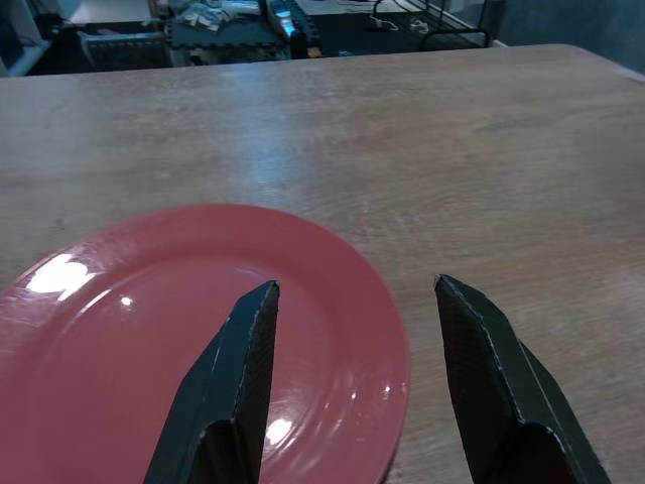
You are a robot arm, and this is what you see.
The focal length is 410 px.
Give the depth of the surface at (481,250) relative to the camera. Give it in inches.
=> From where the picture was taken, the surface at (481,250) is about 10.3 inches away.
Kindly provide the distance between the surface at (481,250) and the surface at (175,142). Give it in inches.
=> The direct distance between the surface at (481,250) and the surface at (175,142) works out to 10.4 inches.
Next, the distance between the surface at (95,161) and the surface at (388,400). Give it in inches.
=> distance from the surface at (95,161) to the surface at (388,400) is roughly 11.7 inches
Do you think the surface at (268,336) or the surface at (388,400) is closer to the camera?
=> Checking the surface at (268,336) against the surface at (388,400), the one with less depth is the surface at (268,336).
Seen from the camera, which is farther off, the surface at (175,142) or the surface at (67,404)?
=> Of the surface at (175,142) and the surface at (67,404), the one farther from the camera is the surface at (175,142).
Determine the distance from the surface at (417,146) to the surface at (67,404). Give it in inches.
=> The straight-line distance between the surface at (417,146) and the surface at (67,404) is 12.0 inches.
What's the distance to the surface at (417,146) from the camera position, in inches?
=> From the viewpoint of this photo, the surface at (417,146) is 14.3 inches away.
